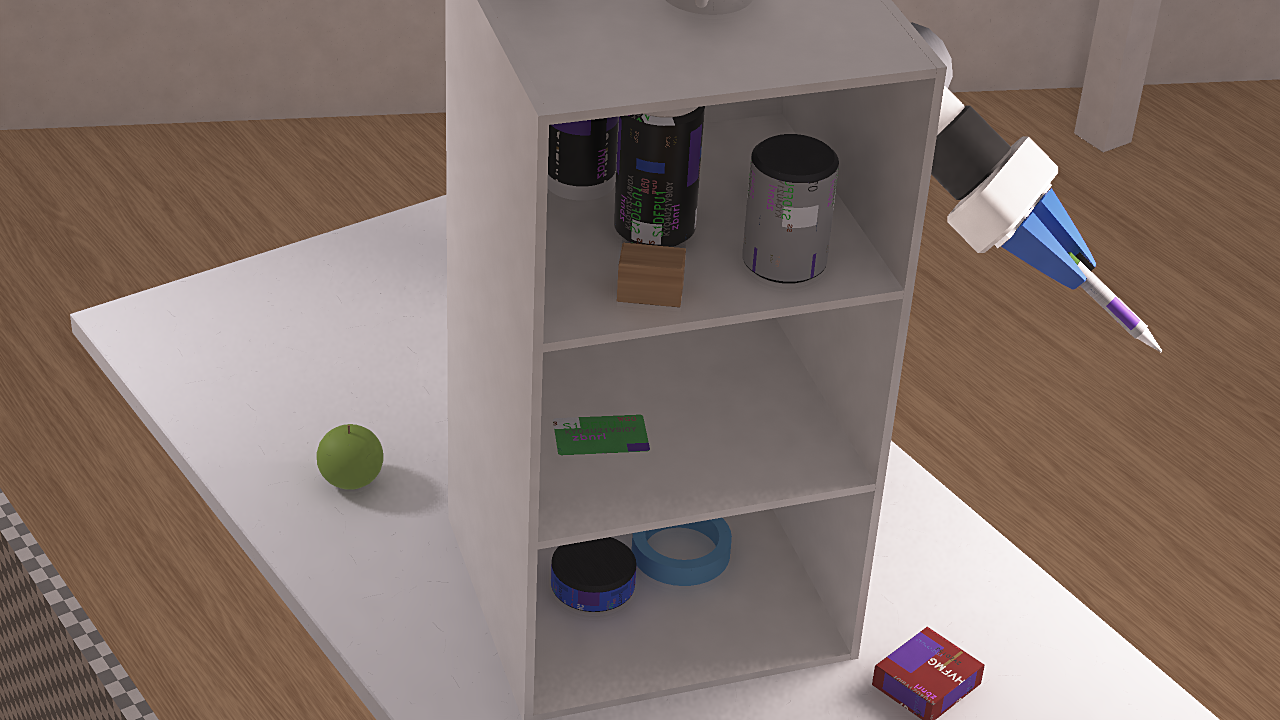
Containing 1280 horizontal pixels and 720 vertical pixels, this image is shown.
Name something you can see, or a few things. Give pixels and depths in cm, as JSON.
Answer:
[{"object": "marker", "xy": [1115, 306], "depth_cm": 220.4}, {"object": "card", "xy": [601, 434], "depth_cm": 207.9}]

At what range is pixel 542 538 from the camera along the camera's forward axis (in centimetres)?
196.0

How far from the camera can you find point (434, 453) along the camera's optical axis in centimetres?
240.0

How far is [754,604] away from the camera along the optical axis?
2223 millimetres

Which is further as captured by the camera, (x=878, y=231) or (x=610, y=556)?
(x=610, y=556)

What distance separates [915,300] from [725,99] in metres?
2.60

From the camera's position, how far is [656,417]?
6.904 feet

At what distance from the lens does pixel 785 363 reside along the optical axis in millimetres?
2182

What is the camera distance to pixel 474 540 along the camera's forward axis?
219.5cm

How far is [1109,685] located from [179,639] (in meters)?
1.75

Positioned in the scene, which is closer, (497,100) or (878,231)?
(497,100)

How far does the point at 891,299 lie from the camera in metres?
1.91

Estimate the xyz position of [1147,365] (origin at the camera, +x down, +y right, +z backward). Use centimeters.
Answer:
(1.0, 95.1, -415.5)

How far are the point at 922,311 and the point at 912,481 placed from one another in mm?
1887

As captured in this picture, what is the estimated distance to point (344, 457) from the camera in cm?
230.4

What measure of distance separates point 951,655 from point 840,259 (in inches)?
17.58

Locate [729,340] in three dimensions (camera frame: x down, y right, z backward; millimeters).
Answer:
(-19, 89, -2208)

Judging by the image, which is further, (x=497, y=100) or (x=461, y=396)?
(x=461, y=396)
